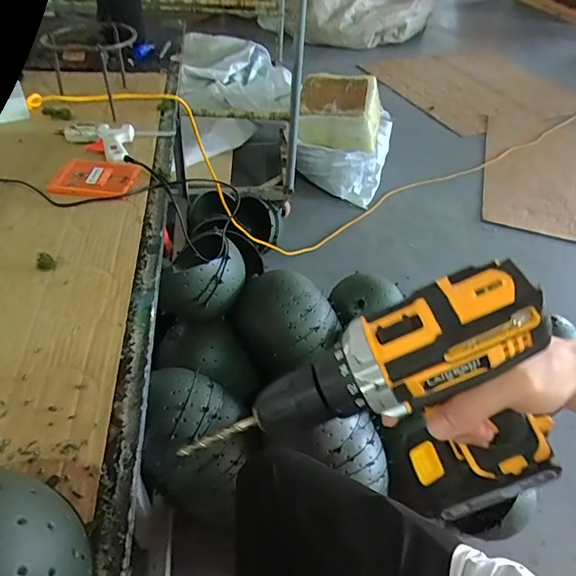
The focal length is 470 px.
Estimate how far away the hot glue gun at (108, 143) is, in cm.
81.0
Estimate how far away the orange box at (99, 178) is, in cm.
74.9
